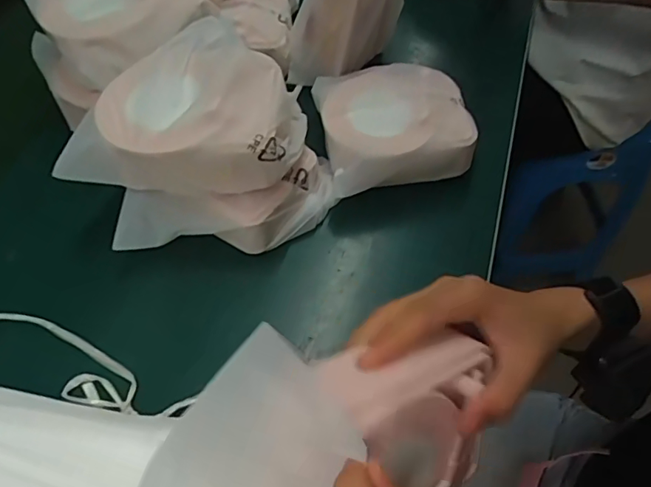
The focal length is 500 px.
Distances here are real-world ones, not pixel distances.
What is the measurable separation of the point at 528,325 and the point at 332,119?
9.64 inches

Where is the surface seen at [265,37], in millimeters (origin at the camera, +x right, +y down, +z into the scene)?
(-59, -206, 508)

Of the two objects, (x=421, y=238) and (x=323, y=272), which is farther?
(x=421, y=238)

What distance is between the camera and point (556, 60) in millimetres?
765

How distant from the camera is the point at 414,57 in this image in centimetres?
62.3

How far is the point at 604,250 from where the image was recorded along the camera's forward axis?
3.781ft

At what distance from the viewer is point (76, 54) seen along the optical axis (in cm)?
41.3

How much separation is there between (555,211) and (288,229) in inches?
32.99

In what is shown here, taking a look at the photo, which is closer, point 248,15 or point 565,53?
point 248,15

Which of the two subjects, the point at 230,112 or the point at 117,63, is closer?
the point at 230,112

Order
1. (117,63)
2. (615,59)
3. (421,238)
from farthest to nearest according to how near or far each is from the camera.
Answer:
1. (615,59)
2. (421,238)
3. (117,63)

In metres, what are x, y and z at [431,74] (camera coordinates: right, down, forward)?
(0.098, -0.155, 0.460)

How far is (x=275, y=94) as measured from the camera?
0.385m

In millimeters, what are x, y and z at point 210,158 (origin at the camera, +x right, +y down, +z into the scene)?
(-81, -60, 359)

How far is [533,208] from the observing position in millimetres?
1048

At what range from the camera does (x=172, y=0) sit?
43.4 cm

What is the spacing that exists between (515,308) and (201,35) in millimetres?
315

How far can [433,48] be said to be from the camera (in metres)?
0.656

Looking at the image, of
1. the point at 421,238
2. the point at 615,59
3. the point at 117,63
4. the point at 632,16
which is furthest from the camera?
the point at 615,59

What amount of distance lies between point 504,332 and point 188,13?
1.193ft

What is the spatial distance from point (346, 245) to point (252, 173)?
110 mm

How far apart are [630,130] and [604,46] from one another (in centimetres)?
16.2

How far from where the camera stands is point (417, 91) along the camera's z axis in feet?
1.476
